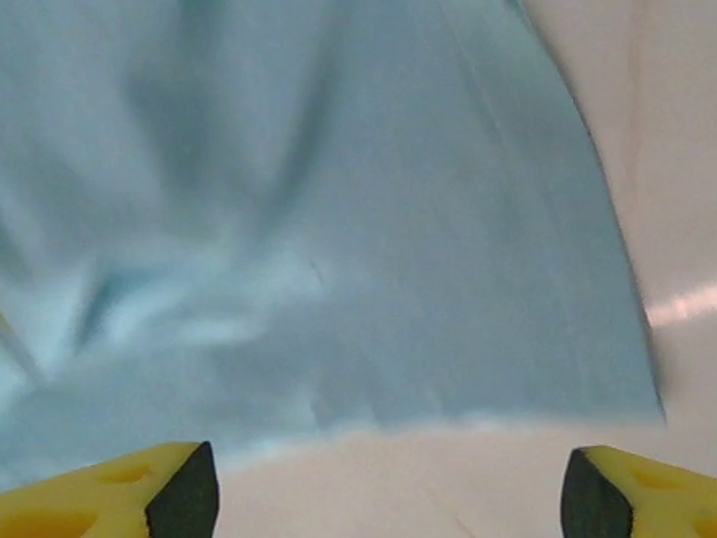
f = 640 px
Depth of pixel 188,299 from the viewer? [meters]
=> 0.244
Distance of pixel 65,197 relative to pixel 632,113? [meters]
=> 0.202
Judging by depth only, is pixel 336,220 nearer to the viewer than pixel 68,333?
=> Yes.
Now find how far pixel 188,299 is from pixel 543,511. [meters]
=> 0.153
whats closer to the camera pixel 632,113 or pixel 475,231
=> pixel 632,113
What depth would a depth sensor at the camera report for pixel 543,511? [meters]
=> 0.230
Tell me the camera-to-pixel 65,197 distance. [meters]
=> 0.245
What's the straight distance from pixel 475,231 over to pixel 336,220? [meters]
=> 0.045
